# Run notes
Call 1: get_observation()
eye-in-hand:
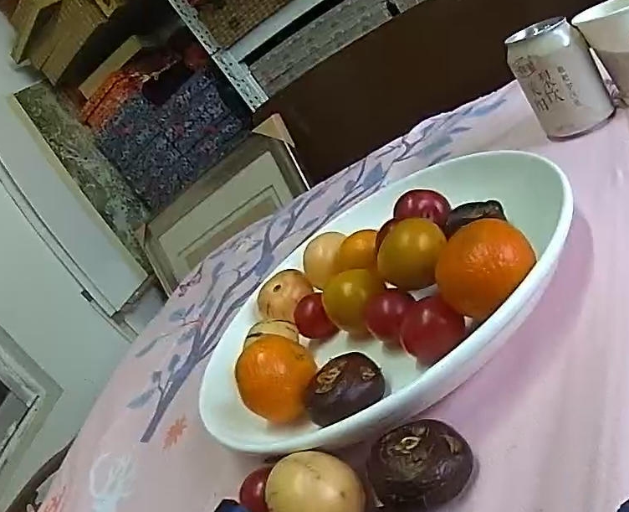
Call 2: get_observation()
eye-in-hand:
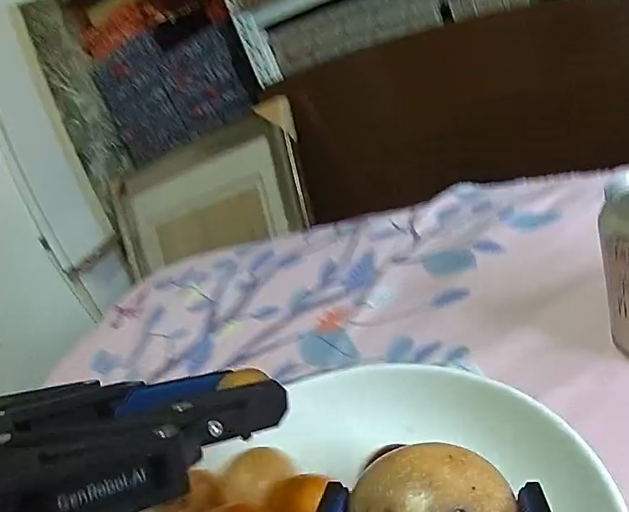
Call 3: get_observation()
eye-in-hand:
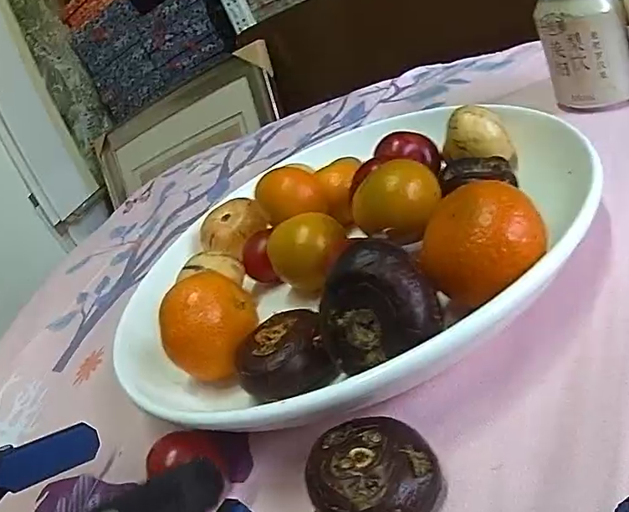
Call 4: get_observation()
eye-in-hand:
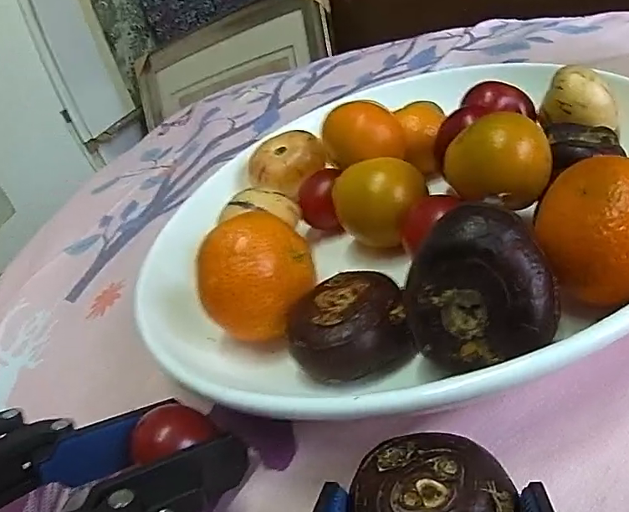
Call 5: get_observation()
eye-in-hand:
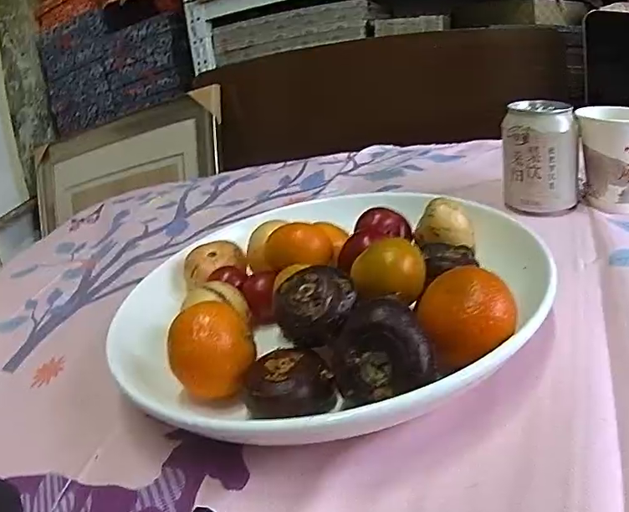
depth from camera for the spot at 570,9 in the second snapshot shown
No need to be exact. 0.79 m
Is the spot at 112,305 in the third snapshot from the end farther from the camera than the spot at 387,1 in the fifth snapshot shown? No
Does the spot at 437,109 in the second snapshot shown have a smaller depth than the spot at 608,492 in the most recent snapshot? No
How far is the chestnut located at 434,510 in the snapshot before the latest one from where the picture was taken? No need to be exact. 0.10 m
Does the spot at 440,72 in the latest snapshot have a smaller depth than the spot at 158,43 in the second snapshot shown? Yes
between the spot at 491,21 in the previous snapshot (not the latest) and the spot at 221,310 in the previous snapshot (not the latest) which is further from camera The spot at 491,21 in the previous snapshot (not the latest)
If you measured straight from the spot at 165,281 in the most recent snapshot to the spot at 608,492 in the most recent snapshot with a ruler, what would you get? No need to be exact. 0.30 m
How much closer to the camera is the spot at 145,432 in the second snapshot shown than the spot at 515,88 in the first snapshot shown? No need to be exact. 0.42 m
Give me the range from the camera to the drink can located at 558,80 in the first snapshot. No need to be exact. 0.35 m
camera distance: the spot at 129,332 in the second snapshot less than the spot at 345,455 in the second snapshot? No
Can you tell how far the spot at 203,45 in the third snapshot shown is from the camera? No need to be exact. 1.37 m
